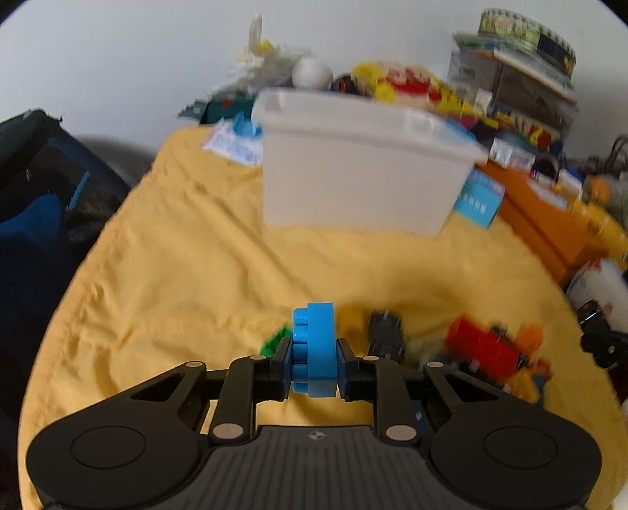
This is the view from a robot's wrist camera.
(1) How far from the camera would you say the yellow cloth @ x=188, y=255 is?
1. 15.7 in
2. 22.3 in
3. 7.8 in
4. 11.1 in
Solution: 4. 11.1 in
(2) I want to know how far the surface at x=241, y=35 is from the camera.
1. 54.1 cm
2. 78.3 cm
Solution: 1. 54.1 cm
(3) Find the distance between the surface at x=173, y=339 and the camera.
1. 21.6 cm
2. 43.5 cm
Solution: 1. 21.6 cm
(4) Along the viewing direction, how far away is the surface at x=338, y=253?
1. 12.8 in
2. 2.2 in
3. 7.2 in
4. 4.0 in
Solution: 1. 12.8 in
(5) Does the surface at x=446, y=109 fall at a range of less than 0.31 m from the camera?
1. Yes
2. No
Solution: 2. No
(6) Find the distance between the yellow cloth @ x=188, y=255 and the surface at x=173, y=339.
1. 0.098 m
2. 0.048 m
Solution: 1. 0.098 m
